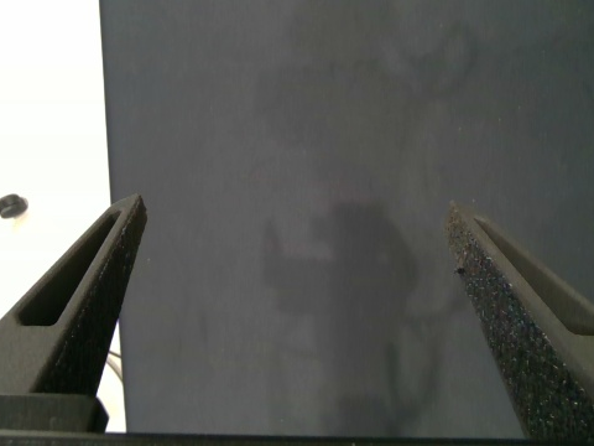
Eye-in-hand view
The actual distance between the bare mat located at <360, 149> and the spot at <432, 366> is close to 19.3 centimetres.
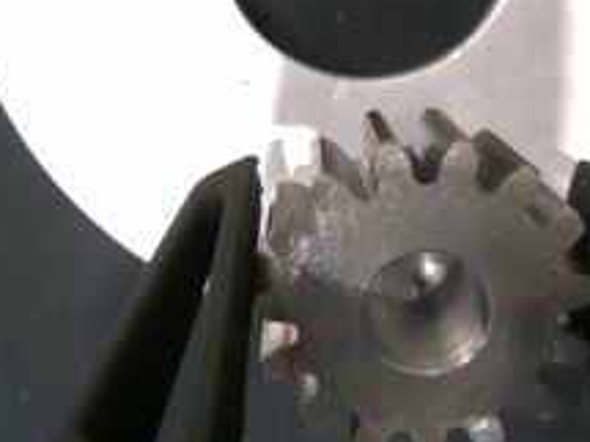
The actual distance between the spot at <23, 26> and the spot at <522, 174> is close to 9.5 centimetres.
